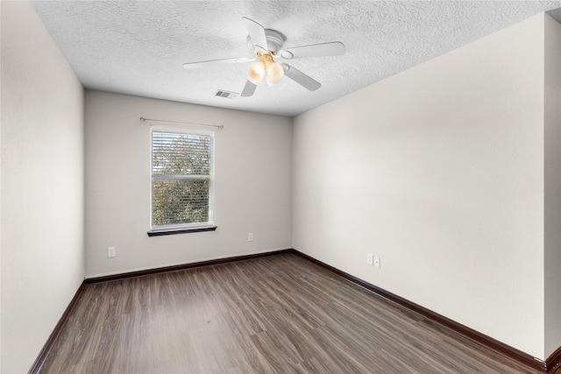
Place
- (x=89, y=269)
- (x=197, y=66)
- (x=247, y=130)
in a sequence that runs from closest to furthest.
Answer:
(x=197, y=66) → (x=89, y=269) → (x=247, y=130)

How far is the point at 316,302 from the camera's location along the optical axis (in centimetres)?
274

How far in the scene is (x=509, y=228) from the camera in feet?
6.21

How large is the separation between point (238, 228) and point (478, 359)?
3.16 meters

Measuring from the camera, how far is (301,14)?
5.71ft

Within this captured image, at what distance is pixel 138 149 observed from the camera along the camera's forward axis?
11.3ft

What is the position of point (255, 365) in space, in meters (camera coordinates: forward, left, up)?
(1.81, 0.17, -1.25)

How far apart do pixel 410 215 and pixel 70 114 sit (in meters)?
3.49

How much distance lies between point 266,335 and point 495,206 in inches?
81.5

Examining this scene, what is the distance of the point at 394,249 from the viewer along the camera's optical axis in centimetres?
274

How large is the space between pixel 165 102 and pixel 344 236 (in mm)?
3065

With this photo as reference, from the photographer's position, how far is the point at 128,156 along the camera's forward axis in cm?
338

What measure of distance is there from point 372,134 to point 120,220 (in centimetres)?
334

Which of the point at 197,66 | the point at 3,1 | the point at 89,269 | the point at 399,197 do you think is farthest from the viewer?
the point at 89,269

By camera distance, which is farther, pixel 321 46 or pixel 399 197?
pixel 399 197

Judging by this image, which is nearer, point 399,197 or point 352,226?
point 399,197

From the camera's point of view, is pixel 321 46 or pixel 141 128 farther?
pixel 141 128

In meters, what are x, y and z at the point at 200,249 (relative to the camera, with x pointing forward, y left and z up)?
(3.85, 1.19, -0.93)

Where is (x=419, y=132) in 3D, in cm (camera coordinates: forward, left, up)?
(251, -135, 53)

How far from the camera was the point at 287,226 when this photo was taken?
4.59 meters

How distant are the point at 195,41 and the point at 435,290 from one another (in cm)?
299

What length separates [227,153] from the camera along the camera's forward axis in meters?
4.04

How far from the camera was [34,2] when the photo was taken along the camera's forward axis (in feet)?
5.26
